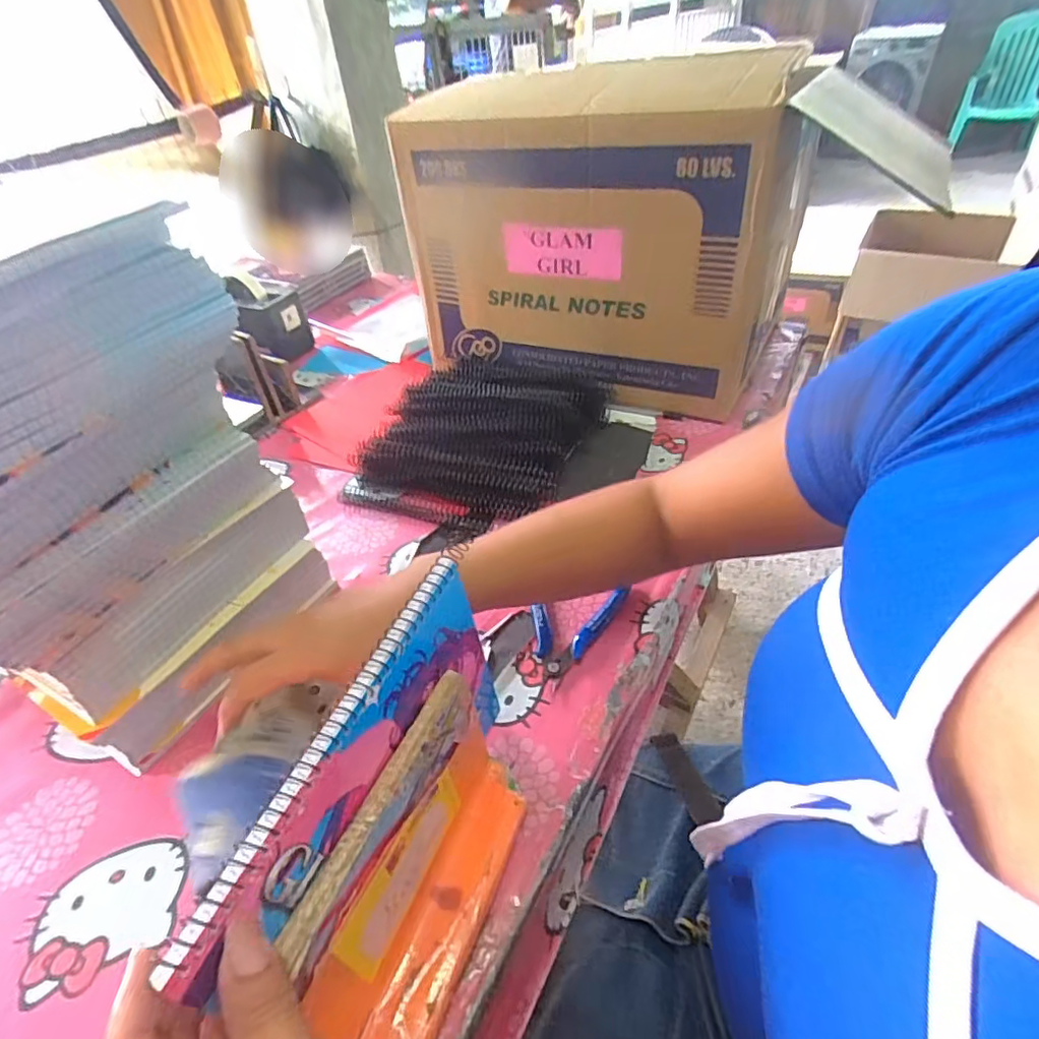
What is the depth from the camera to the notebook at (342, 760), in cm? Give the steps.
Opposite edges: (456, 563), (152, 987)
True span parallel to the image plane: about 25.1 cm
Span in pixels = sqrt((456 - 152)^2 + (987 - 563)^2) = 522 px
Focal length: about 580 px
Depth = focal length * true span / span in pixels = 580 * 25.1 / 522 = 27.9 cm
